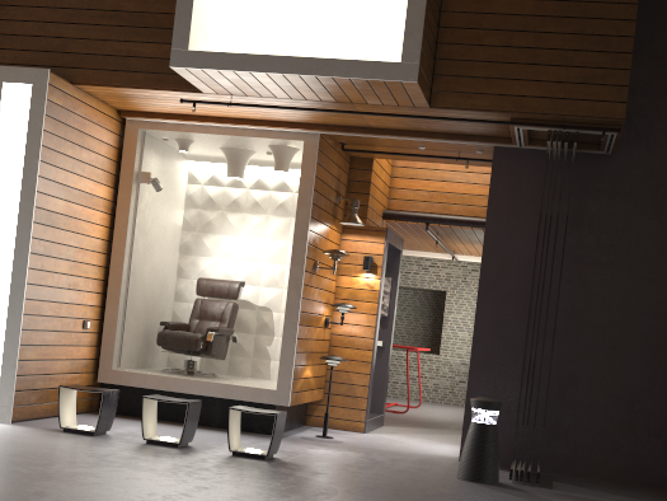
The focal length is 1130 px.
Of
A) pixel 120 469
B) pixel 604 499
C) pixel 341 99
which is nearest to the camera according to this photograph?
pixel 120 469

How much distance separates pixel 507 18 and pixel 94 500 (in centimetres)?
545

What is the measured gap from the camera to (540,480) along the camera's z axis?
9.90 meters

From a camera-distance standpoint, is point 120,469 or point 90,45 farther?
point 90,45

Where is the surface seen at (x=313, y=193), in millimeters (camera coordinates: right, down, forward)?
(-202, -548, 11079)

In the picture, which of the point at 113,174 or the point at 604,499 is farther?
the point at 113,174

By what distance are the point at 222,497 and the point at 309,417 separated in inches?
225

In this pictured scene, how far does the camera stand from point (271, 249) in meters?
12.8

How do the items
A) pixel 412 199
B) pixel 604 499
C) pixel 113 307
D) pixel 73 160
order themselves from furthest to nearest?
pixel 412 199 > pixel 113 307 > pixel 73 160 > pixel 604 499

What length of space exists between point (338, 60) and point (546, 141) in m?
2.59

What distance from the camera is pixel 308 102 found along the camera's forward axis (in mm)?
9931

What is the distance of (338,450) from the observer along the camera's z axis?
10.4 meters

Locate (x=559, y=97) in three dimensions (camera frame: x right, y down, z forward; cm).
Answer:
(185, -125, 943)

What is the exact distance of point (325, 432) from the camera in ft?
37.7

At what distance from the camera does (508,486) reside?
9.18 m

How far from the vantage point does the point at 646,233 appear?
10.6 metres

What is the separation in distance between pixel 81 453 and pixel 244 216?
5.12 meters

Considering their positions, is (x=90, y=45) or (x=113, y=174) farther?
(x=113, y=174)

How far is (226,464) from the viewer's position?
852 centimetres

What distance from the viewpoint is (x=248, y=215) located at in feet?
42.3

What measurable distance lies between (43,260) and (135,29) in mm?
2214

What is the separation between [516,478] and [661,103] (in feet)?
12.5

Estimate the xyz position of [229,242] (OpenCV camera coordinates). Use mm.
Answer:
(-1196, -91, 12897)
